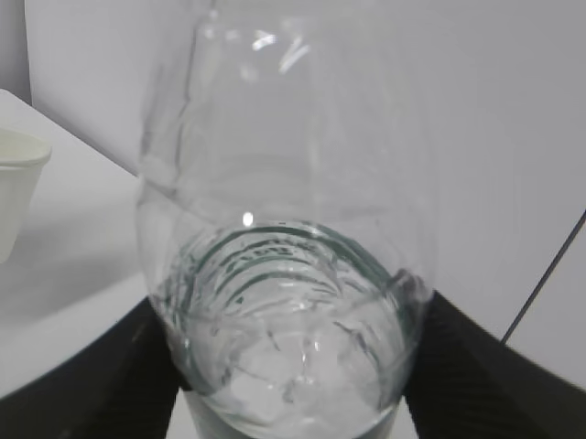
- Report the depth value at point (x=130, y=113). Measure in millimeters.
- Close to 599 millimeters.
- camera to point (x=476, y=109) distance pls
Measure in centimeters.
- Its depth is about 35 centimeters.
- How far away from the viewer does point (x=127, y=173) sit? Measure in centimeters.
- The camera is 62 centimeters from point (x=127, y=173).
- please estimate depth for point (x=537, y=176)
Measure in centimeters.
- 34 centimeters, roughly.
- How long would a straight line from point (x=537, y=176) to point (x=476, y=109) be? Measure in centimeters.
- Around 7 centimeters.
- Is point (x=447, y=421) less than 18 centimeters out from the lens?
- yes
